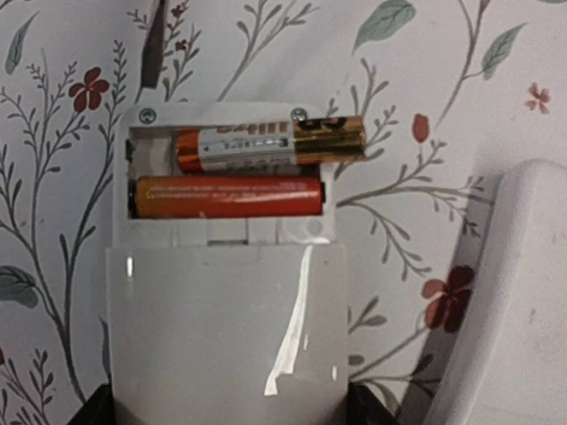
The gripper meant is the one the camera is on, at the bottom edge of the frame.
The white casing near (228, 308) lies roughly 1 inch from the fingertips.
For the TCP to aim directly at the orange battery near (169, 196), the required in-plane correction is 1 inch left and 2 inches up.
